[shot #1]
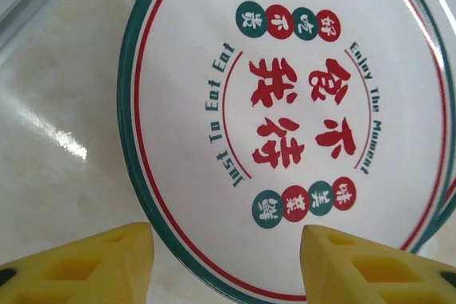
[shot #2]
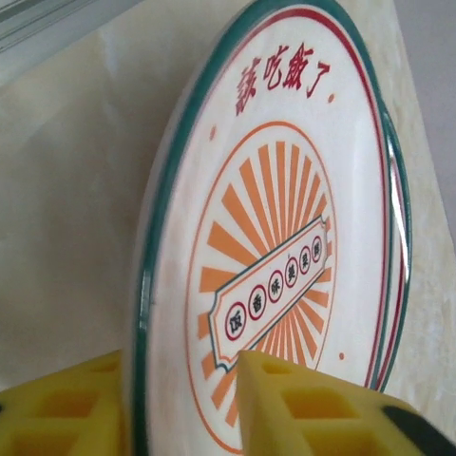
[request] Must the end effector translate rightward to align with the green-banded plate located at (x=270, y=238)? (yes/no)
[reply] Yes.
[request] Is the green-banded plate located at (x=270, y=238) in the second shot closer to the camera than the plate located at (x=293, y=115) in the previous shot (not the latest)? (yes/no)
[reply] Yes.
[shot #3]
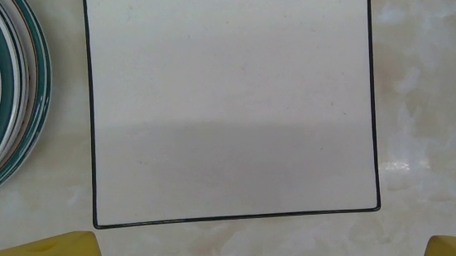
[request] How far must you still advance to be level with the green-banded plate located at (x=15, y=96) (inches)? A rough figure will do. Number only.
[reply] 5
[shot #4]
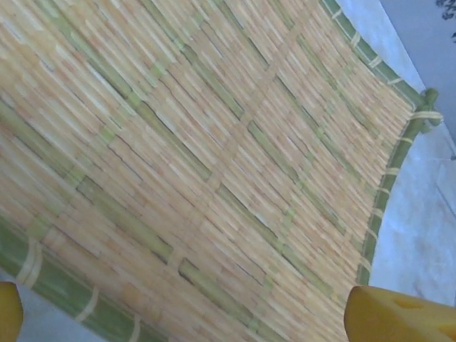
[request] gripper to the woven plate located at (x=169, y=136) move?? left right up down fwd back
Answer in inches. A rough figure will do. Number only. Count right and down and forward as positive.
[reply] 0, -1, 2
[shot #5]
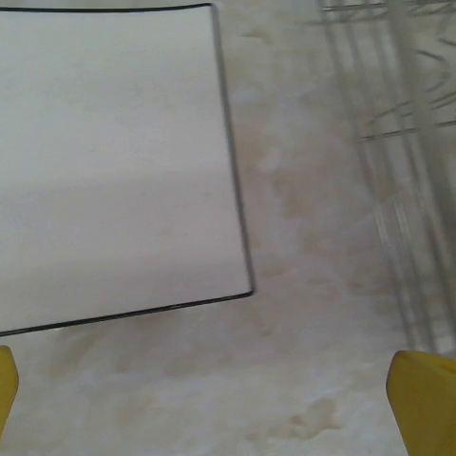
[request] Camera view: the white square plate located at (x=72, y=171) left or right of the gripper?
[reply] left
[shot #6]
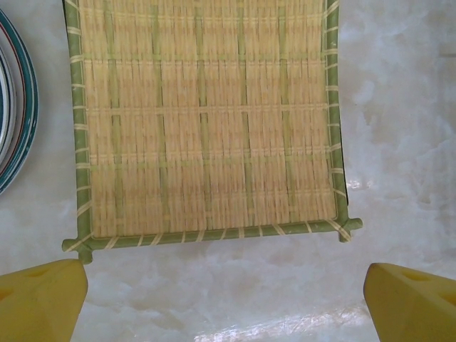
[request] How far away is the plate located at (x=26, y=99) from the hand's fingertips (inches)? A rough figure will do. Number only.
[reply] 8
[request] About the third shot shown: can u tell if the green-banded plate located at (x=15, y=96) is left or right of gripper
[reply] left
